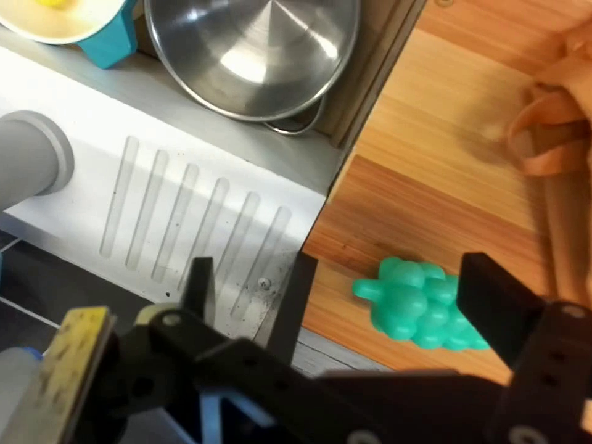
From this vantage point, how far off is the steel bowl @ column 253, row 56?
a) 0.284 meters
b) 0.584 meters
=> a)
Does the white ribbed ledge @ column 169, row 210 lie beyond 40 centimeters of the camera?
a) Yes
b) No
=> b)
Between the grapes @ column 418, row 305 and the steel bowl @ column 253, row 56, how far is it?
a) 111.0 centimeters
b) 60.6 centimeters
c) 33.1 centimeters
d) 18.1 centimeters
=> d)
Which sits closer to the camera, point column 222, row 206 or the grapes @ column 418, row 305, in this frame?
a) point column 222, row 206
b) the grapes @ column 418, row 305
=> b)
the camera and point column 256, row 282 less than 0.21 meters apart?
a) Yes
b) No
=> b)
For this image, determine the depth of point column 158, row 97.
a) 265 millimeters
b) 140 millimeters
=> a)
